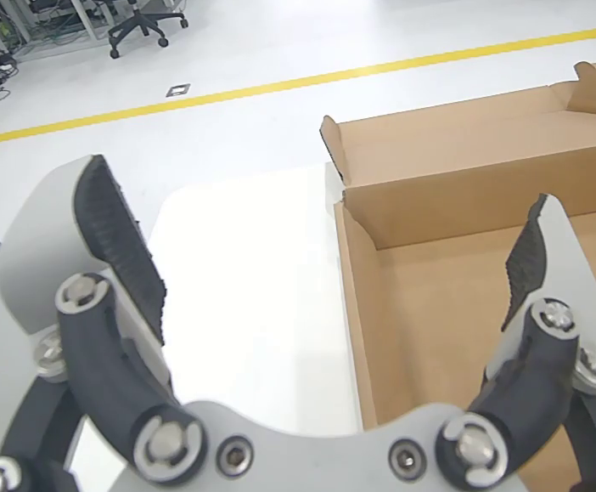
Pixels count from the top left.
[request] Measure how much further back the point at [336, 424] is relative to the point at [514, 438]. Answer in cm. Digits only.
[reply] 24.0
[request] Judging by depth only, is the point at [290, 45] nearer to the viewer than the point at [486, 86]? Reply YES or NO.
[reply] NO
[request] Please give distance of the point at [486, 86] from the point at [226, 449]. Answer in cm. Digits only.
[reply] 194.0
[request] How much distance separates the camera from the point at [108, 78]? Answer in cm. Digits only.
[reply] 253.0
